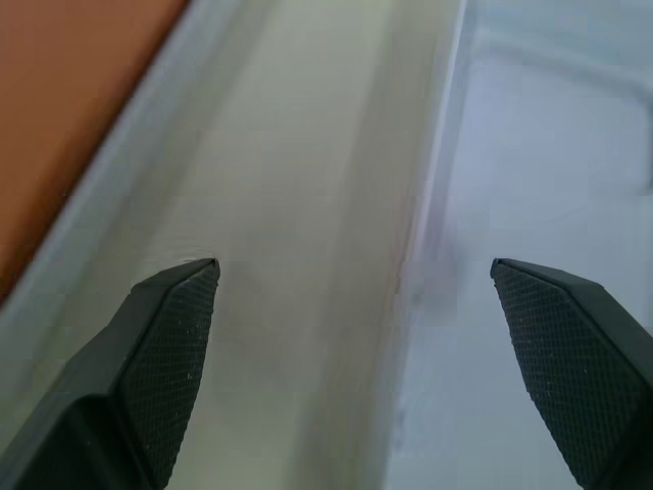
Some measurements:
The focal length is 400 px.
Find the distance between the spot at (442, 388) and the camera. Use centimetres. 11.1 centimeters.
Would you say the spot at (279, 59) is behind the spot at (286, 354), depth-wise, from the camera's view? Yes.
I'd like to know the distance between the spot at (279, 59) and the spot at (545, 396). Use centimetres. 13.1 centimeters.
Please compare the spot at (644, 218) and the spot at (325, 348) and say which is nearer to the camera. The spot at (325, 348).
